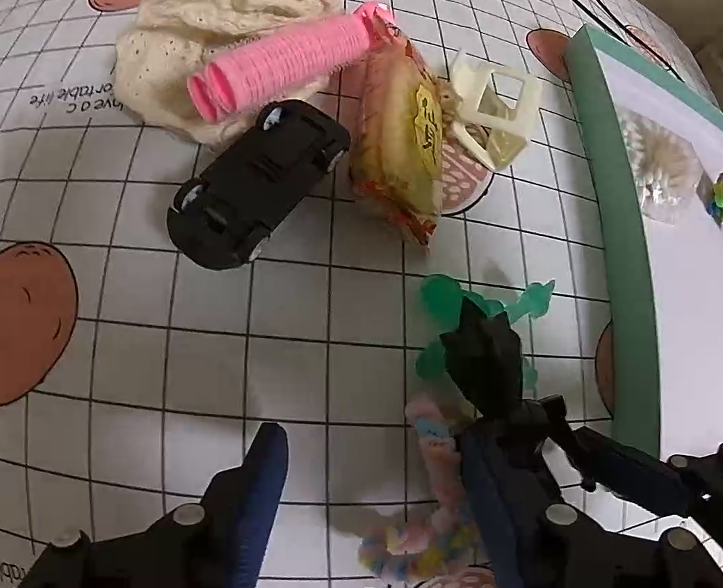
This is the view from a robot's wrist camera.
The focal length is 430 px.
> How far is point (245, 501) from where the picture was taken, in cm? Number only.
7.6
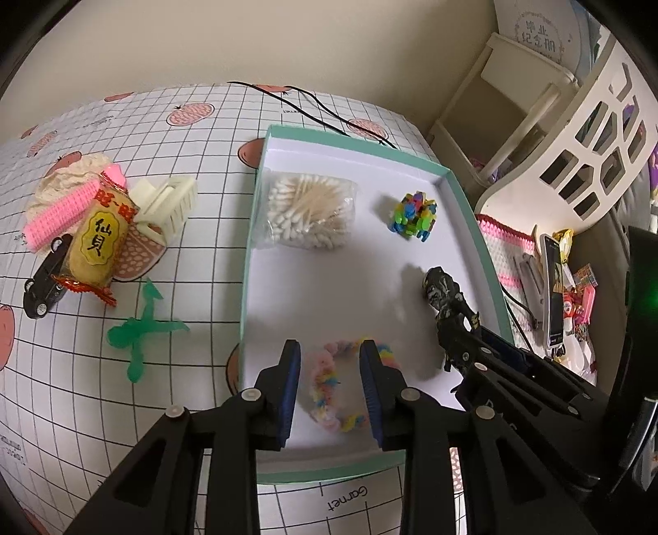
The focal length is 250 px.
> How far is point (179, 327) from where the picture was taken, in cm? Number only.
14.4
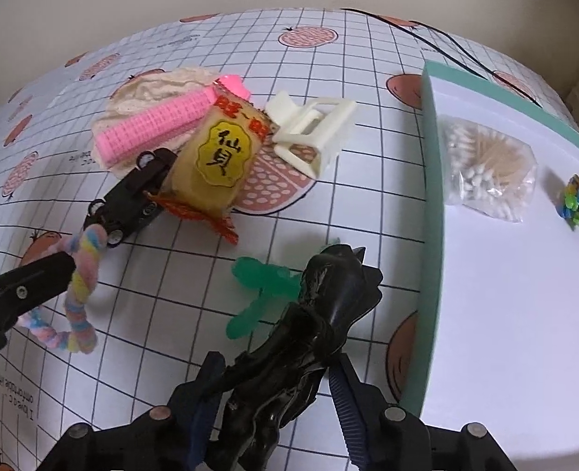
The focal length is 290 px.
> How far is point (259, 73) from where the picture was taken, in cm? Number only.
23.7
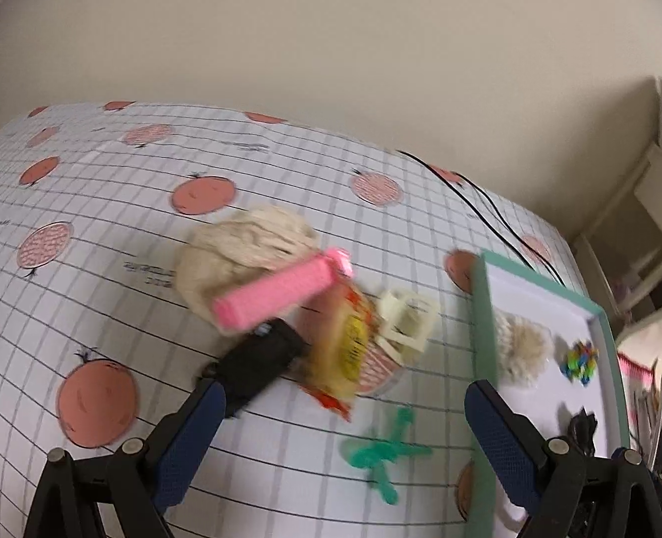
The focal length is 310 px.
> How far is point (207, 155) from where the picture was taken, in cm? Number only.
33.1
